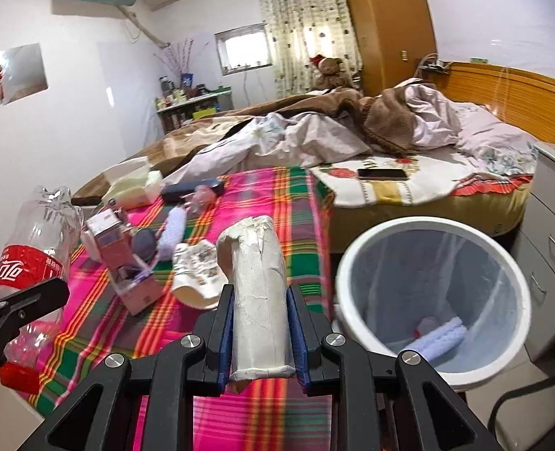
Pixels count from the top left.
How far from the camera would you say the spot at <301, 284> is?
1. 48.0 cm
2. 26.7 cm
2

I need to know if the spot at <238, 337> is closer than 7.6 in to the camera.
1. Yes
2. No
1

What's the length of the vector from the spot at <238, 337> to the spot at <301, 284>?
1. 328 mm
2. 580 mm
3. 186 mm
3

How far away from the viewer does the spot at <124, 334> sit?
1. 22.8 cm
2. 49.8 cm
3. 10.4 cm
1

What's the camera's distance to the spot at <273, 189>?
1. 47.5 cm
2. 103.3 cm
1

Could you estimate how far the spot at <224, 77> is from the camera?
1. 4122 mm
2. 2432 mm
2

